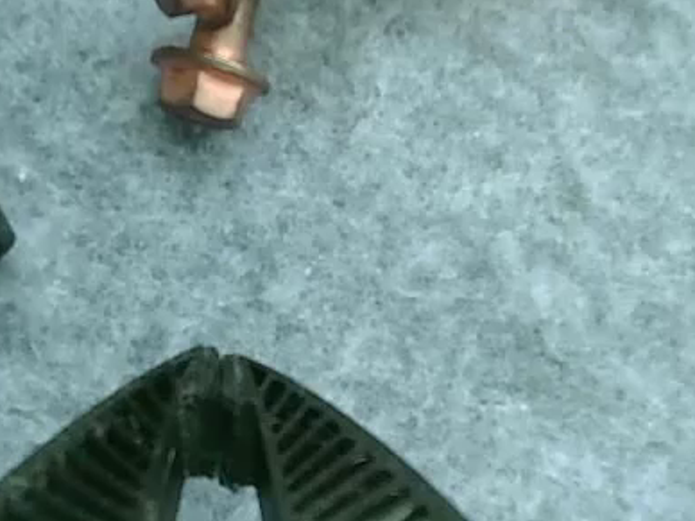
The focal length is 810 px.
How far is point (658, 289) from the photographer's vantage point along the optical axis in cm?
14.8

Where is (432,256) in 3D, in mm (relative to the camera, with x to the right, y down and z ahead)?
(15, -1, 144)

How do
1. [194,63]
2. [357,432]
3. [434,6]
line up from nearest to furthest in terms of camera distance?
[357,432] < [194,63] < [434,6]

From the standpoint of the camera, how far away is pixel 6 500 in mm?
89

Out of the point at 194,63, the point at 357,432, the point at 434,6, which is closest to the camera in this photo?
the point at 357,432

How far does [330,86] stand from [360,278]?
3.5 centimetres

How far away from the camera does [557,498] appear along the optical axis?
0.467ft

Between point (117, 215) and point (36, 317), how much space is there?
0.072ft

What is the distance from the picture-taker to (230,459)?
11.2 centimetres

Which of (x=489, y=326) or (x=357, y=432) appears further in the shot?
(x=489, y=326)

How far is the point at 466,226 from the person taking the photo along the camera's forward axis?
0.145m

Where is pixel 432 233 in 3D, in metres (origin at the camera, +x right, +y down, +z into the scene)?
(0.015, -0.005, 0.145)

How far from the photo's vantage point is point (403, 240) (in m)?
0.144

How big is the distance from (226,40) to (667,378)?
9.5 centimetres

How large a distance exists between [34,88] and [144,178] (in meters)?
0.026

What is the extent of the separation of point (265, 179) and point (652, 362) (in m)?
0.074

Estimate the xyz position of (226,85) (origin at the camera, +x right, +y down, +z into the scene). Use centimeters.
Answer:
(-2.0, -2.9, 13.0)

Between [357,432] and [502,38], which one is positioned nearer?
[357,432]

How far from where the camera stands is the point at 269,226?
141mm

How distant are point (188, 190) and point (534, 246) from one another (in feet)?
0.203

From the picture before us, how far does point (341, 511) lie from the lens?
93 mm

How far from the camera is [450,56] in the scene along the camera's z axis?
149 mm

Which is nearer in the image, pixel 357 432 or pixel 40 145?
pixel 357 432
